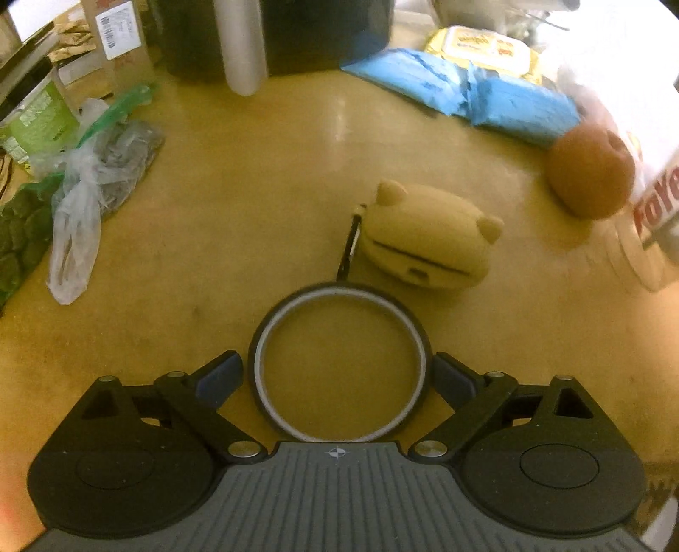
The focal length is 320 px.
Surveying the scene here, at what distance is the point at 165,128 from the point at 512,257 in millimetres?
305

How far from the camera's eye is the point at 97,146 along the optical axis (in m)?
0.19

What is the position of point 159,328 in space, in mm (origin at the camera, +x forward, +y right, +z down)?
(162, -103, 26)

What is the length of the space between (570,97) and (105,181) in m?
0.44

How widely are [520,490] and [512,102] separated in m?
0.28

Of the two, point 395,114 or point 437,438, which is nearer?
point 437,438

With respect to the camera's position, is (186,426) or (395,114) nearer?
(186,426)

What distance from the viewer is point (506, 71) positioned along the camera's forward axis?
22.8cm

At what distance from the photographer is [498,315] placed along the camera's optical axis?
166 millimetres

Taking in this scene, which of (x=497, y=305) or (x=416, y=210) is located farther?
(x=497, y=305)

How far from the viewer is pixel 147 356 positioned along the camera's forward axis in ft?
0.51

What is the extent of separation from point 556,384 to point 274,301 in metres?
0.14

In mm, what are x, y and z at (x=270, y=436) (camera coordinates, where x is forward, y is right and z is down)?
(141, -33, 76)

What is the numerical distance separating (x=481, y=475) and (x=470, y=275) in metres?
0.11

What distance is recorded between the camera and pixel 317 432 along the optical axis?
14.2 cm

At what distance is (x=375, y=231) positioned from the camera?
0.468 feet

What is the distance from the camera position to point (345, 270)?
0.559ft

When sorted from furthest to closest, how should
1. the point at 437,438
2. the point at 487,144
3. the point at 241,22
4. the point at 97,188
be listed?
the point at 487,144 > the point at 97,188 > the point at 241,22 > the point at 437,438

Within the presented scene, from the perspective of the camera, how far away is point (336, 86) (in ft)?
0.83

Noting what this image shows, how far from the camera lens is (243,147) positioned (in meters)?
0.22

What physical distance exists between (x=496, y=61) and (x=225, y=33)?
0.26m

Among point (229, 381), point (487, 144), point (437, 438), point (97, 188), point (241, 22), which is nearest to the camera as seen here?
point (437, 438)

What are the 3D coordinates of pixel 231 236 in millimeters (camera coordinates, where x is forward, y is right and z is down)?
(186, -65, -28)
